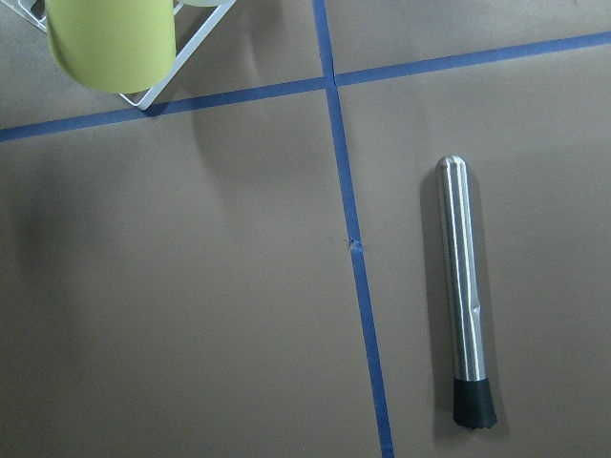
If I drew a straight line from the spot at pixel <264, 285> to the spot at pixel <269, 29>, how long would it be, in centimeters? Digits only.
20.9
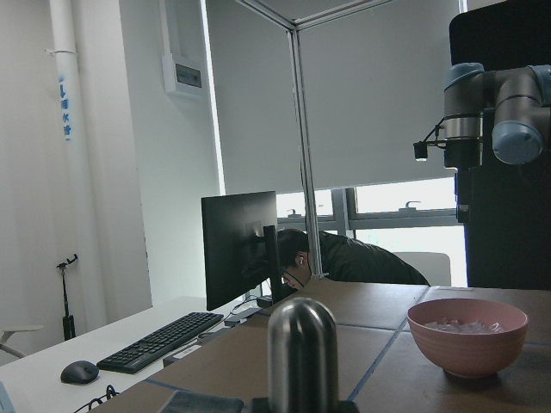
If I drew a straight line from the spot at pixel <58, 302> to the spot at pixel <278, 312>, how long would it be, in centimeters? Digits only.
286.3
